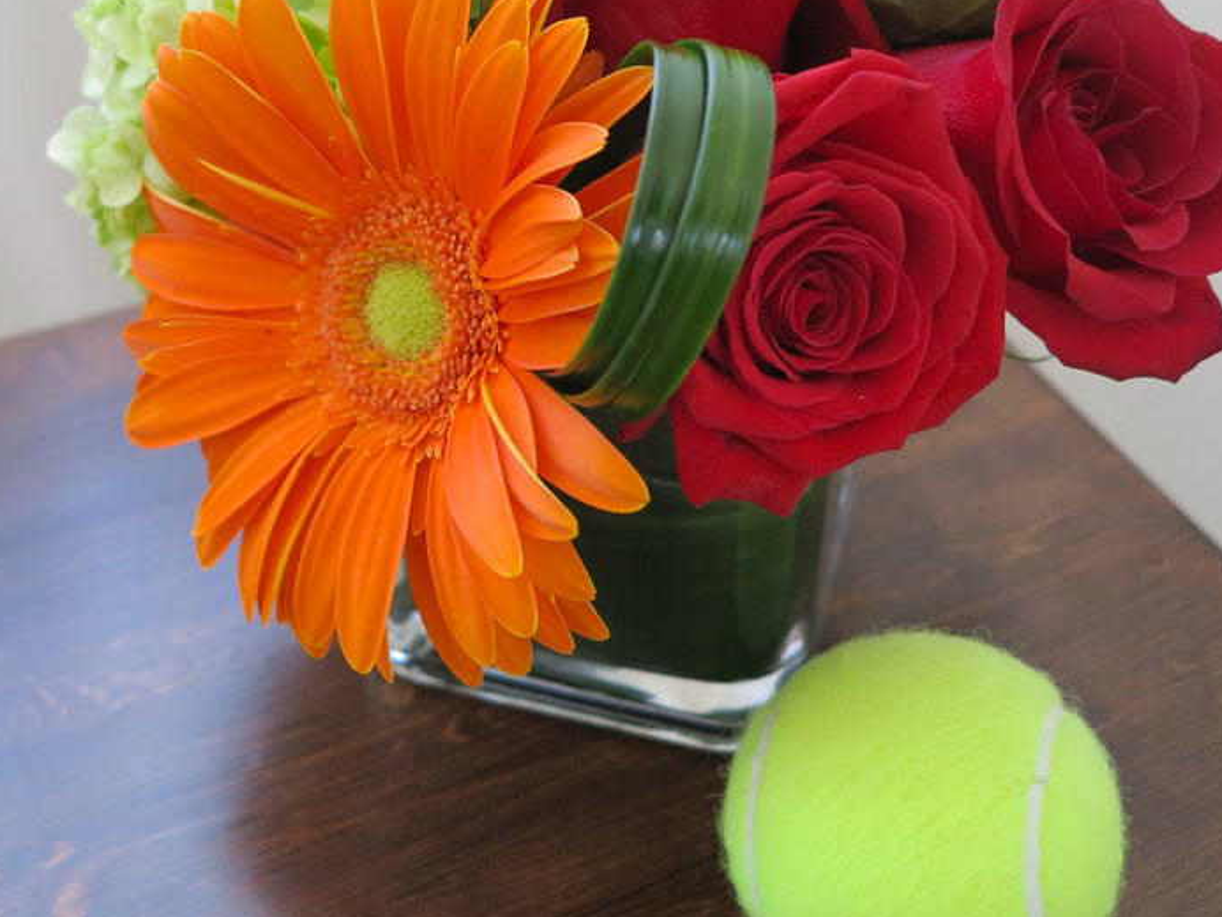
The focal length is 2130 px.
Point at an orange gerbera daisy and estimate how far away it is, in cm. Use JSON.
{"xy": [385, 306], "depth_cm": 39.5}
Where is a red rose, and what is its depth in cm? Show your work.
Position in the image: (846, 295)
Edges: (765, 507), (920, 83)
Apparent size = √((920 − 765)² + (507 − 83)²) = 451 px
Actual size ≈ 7.4 cm
Distance = focal length × actual size / apparent size = 2130 × 7.4 / 451 = 34.9 cm
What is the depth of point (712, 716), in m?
0.45
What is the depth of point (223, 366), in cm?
39.8
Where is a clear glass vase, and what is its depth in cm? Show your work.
Position in the image: (673, 612)
Edges: (408, 679), (843, 541)
Apparent size = √((843 − 408)² + (679 − 541)²) = 456 px
Actual size ≈ 9.4 cm
Distance = focal length × actual size / apparent size = 2130 × 9.4 / 456 = 43.9 cm
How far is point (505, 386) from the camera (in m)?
0.37
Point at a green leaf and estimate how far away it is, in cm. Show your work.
Position in the image: (680, 225)
Edges: (620, 416), (733, 52)
Apparent size = √((733 − 620)² + (416 − 52)²) = 381 px
Actual size ≈ 6.0 cm
Distance = focal length × actual size / apparent size = 2130 × 6.0 / 381 = 33.5 cm
